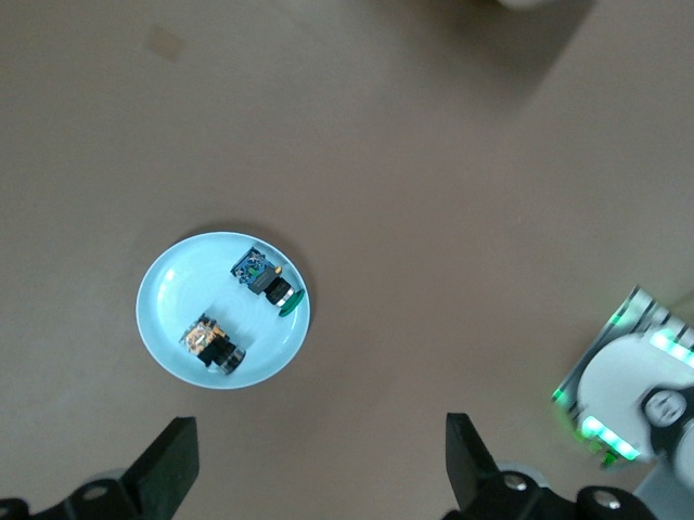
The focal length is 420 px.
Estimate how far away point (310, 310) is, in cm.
49.7
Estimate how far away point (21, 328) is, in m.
0.445
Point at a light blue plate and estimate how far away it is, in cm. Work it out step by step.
Pixel: (189, 282)
Edges: (136, 310), (309, 310)
Apparent size = 309 − 136 = 173 px
Real size ≈ 18.5 cm
Distance from the camera = focal length × real size / apparent size = 420 × 18.5 / 173 = 44.9 cm
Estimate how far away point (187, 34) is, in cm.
40.0
